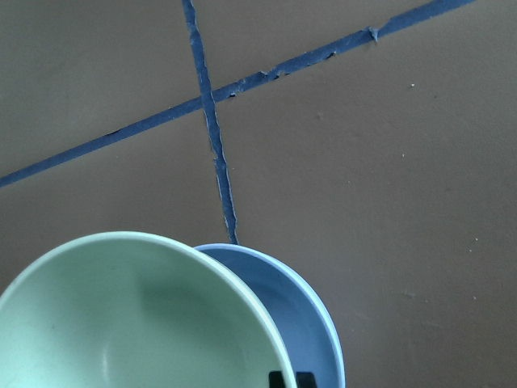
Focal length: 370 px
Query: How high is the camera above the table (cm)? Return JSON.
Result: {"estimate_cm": 24.6}
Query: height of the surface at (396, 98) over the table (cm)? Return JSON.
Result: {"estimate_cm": 0.0}
